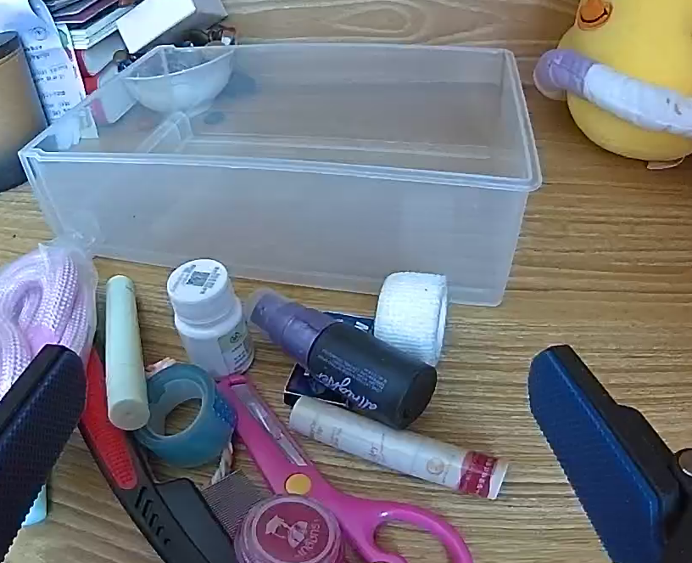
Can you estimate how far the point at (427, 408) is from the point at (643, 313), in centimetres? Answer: around 12.3 cm
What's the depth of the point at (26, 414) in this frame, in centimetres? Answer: around 8.1 cm
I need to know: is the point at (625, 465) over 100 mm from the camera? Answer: no
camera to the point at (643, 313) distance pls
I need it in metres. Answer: around 0.235 m
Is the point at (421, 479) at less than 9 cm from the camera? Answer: no
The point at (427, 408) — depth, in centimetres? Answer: around 21.1 cm
